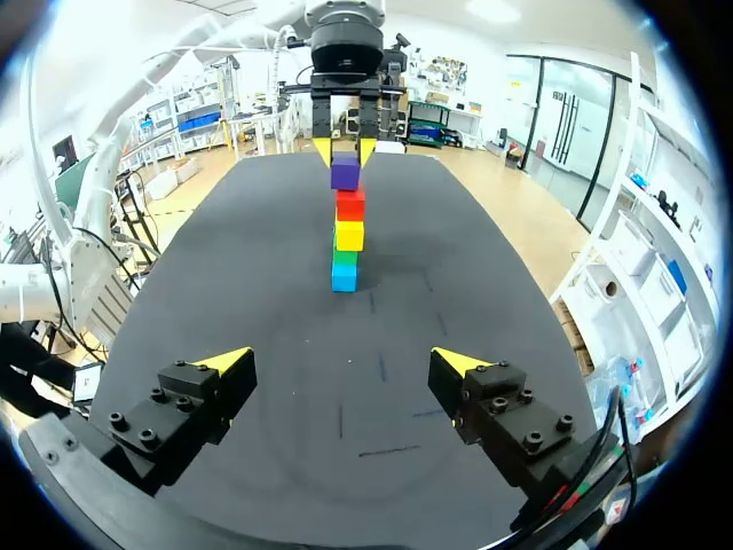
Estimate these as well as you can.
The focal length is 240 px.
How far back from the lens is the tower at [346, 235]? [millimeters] 268
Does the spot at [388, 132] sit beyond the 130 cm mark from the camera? yep
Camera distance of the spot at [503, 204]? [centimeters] 227.3
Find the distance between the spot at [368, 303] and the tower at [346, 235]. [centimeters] 9.1
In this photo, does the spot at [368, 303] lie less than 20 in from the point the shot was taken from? yep
